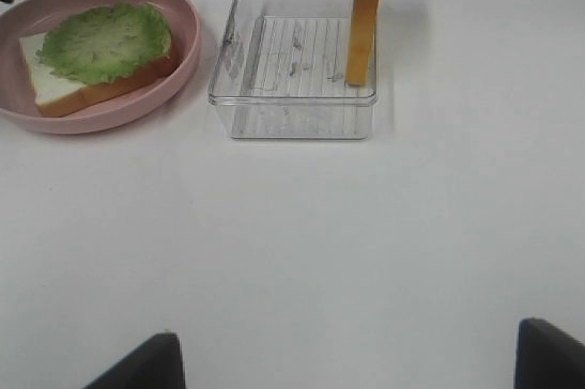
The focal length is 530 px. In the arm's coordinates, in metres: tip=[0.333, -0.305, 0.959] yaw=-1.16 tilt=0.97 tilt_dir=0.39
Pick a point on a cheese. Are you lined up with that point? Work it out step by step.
Cheese: at (362, 21)
Going straight down, the gripper lands: below the image
Gap right in the image: about 0.027 m
Gap up in the image: about 0.334 m
Image right, in the arm's axes = (cos(yaw), sin(yaw)) = (cos(-1.16), sin(-1.16)) = (0.399, -0.917)
Image up, in the arm's axes = (-sin(yaw), cos(yaw)) = (0.917, 0.399)
Move = gap right * image right + gap up * image up = 0.027 * (0.399, -0.917) + 0.334 * (0.917, 0.399) = (0.317, 0.109) m
New position = tip + move = (0.333, -0.305) + (0.317, 0.109) = (0.650, -0.196) m
Length of the move = sqrt(0.317^2 + 0.109^2) = 0.335 m
Lined up (within 0.02 m)? 0.335 >= 0.02, so no
